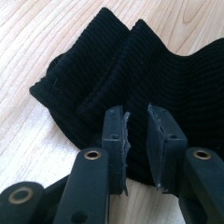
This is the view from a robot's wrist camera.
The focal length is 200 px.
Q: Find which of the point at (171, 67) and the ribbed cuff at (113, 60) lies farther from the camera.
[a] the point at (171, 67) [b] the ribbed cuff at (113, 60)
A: [a]
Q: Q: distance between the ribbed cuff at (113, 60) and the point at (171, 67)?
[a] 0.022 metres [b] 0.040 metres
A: [b]
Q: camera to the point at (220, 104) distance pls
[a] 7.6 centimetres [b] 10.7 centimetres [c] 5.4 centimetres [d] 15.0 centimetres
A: [a]
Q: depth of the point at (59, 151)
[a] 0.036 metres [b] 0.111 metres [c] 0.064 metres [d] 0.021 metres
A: [b]
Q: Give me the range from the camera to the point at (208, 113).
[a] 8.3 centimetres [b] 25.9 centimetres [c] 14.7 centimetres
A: [a]
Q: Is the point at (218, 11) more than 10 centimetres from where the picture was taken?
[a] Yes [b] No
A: [a]
